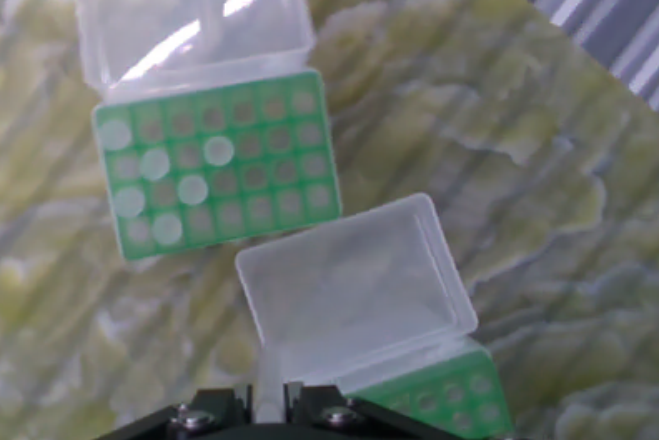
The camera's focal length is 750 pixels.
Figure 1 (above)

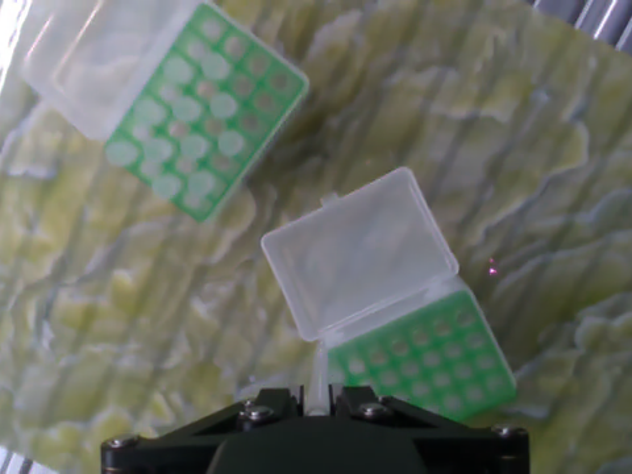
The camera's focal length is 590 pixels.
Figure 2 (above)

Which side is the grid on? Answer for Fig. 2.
Left

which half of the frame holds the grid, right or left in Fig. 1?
Left

